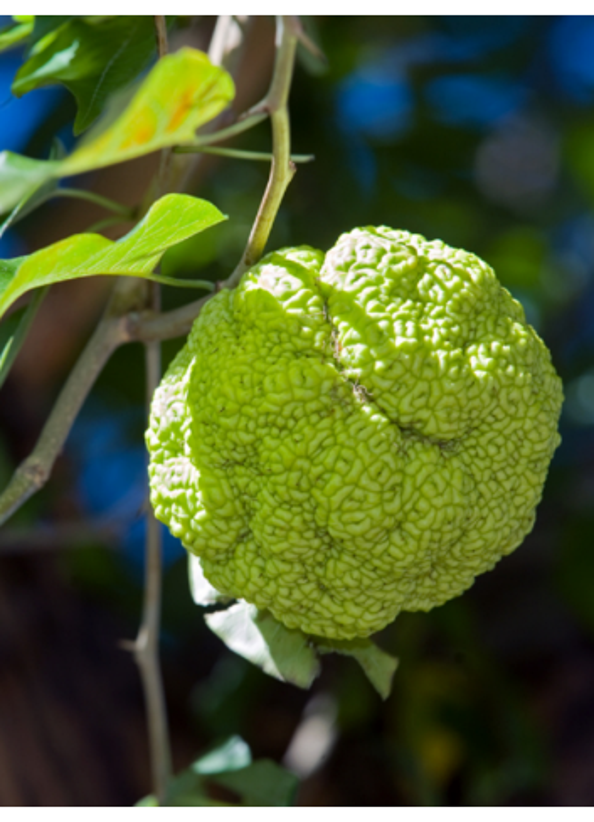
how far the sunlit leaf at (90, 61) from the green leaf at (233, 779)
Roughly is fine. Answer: 26 centimetres
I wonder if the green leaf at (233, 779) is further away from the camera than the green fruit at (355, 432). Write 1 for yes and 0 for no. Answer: 1
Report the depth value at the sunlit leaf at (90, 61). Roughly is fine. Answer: 40 centimetres
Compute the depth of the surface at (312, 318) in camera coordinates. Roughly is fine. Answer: 35 centimetres
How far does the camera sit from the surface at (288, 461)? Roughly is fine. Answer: 35 centimetres
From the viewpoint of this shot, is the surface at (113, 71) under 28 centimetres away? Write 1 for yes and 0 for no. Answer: 0
